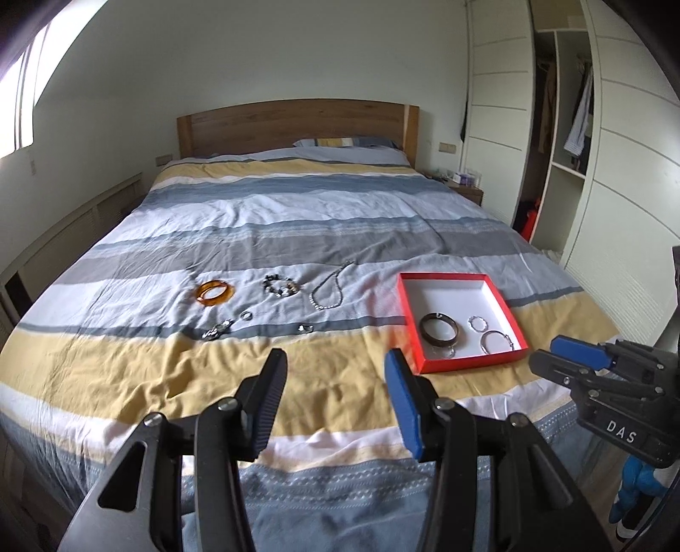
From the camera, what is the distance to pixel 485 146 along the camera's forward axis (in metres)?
1.587

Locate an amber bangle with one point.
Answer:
(215, 292)

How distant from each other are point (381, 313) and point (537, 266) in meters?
0.533

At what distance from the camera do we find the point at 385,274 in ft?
1.821

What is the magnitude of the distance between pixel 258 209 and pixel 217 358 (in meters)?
0.659

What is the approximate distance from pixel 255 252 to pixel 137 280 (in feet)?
1.046

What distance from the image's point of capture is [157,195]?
1.115 m

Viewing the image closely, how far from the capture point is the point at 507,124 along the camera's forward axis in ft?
4.177

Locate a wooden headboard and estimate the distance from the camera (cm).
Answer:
(298, 128), 163.3 cm

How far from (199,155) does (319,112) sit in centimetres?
95.9

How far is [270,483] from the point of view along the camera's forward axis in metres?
0.198

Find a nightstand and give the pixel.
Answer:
(465, 191)

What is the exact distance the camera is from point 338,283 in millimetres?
536

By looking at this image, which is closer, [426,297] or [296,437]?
[296,437]

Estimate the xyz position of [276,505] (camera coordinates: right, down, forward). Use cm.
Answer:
(-6.1, 22.1, 18.7)

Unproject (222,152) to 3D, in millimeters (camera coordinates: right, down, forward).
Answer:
(-857, -1000, 1636)

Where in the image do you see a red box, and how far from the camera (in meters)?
(411, 314), 0.409 meters

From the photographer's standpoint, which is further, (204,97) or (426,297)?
(204,97)

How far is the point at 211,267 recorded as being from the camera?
1.856ft

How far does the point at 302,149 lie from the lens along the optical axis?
153.4 centimetres

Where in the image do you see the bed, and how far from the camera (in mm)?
[298, 212], 844 mm

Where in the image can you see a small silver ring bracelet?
(478,324)

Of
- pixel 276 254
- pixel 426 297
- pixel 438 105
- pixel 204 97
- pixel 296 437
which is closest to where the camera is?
pixel 296 437
